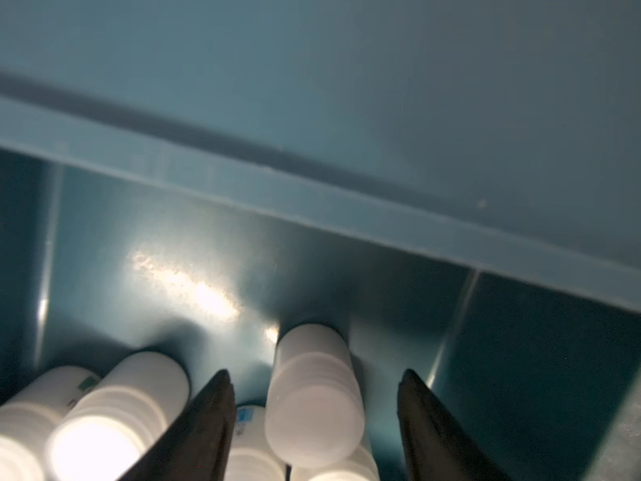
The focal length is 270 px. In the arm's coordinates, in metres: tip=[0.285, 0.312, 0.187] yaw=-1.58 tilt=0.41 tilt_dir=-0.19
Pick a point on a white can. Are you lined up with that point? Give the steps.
White can: pixel (314, 407)
Spot straight below the gripper: (313, 389)
Error right in the image ≈ 0.000 m
Error up in the image ≈ -0.001 m
Image right, in the arm's axes = (cos(yaw), sin(yaw)) = (cos(-1.58), sin(-1.58)) = (-0.009, -1.000)
Image up, in the arm's axes = (-sin(yaw), cos(yaw)) = (1.000, -0.009)
Move = error right × image right + error up × image up = 0.000 × (-0.009, -1.000) + (-0.001) × (1.000, -0.009) = (-0.001, 0.000) m
New position = tip + move = (0.285, 0.312) + (-0.001, 0.000) = (0.284, 0.312) m
Length of the move = √((-0.001)² + 0.000²) = 0.001 m
Lined up (within 0.02 m)? 0.001 < 0.02, so yes
